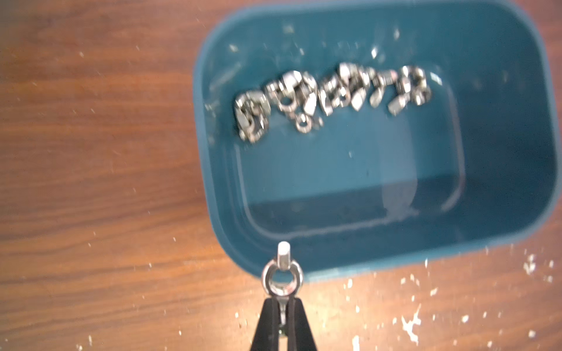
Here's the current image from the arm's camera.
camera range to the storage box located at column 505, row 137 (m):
0.166
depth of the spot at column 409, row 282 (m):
0.197
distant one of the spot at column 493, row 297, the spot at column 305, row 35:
spot at column 493, row 297
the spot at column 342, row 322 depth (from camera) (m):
0.190
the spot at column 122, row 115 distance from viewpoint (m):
0.177
